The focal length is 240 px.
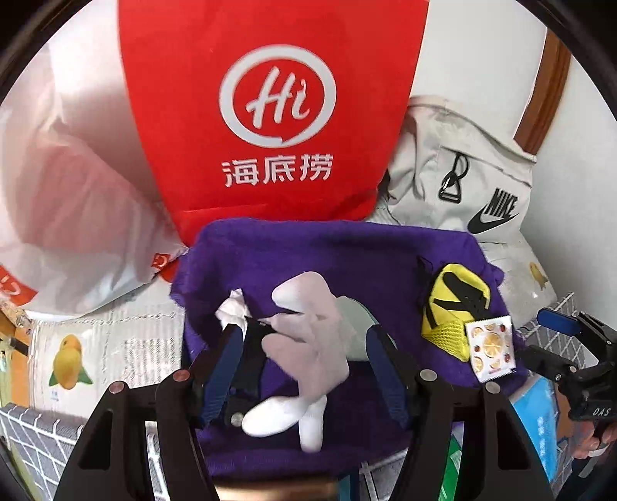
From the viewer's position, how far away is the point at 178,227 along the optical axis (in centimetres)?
22.5

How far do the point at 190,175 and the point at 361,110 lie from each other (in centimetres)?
15.3

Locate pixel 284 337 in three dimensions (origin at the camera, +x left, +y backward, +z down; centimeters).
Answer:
(1.4, -15.6, 4.7)

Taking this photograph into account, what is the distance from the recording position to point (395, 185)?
27.0 centimetres

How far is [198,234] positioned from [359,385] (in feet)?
0.66

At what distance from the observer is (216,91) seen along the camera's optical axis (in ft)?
0.40

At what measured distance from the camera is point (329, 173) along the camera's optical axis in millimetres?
205

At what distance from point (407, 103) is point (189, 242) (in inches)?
10.32

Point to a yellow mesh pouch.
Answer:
[455, 304]

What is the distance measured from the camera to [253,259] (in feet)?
0.76

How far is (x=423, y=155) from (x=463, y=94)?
23.0 cm

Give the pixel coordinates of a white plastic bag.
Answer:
(77, 193)

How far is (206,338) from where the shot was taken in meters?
0.16

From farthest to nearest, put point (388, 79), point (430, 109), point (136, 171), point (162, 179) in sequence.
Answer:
point (136, 171) → point (430, 109) → point (162, 179) → point (388, 79)

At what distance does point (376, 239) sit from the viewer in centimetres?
24.5

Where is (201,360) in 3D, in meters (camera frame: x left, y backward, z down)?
(0.041, -0.082, 0.036)

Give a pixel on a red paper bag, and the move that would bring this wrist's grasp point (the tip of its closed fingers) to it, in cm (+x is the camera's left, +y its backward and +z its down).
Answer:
(270, 116), offset (2.5, -1.8, -14.7)

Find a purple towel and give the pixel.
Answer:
(347, 254)

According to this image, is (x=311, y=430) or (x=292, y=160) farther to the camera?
(x=292, y=160)

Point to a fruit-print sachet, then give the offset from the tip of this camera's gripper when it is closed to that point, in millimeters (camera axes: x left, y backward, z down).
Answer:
(489,347), offset (-185, -42, 45)

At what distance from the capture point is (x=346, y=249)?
24.6 centimetres

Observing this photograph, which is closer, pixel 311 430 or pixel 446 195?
pixel 311 430
